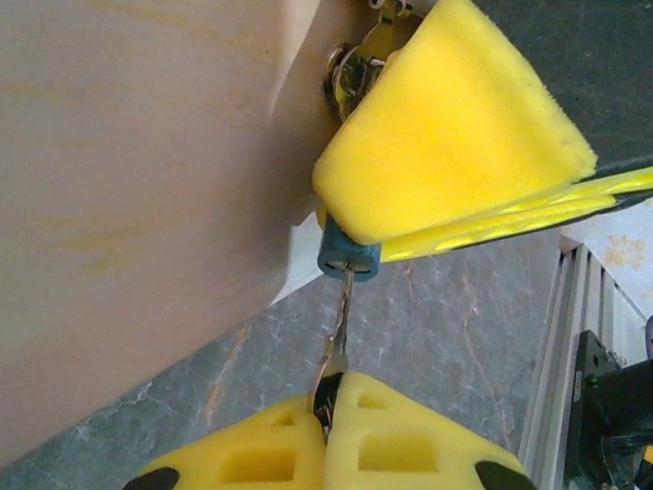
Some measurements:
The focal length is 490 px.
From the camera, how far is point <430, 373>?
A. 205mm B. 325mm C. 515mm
B
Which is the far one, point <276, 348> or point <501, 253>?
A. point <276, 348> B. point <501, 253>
B
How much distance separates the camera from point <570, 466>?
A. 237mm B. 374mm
B
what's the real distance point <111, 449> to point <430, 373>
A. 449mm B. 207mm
B
